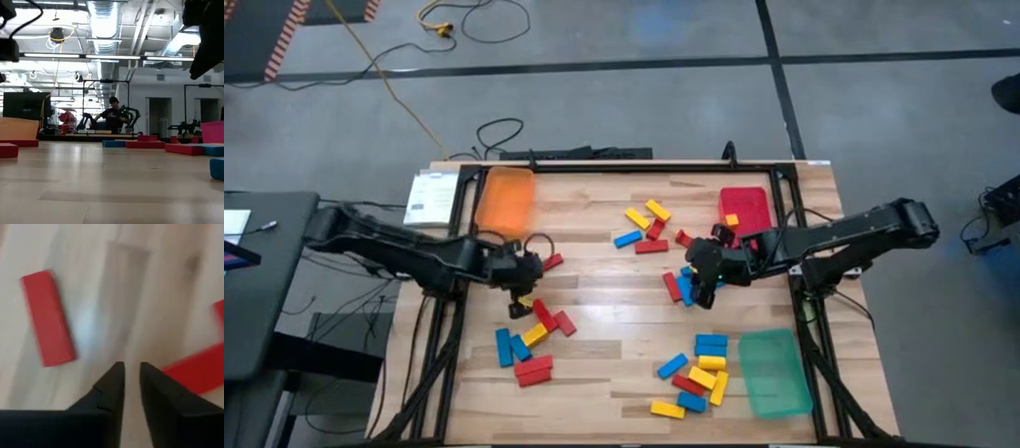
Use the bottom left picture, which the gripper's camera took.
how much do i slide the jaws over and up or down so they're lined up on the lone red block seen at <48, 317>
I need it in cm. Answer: left: 6.1 cm / up: 1.7 cm
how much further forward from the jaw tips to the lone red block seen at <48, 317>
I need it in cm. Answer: 5.4 cm
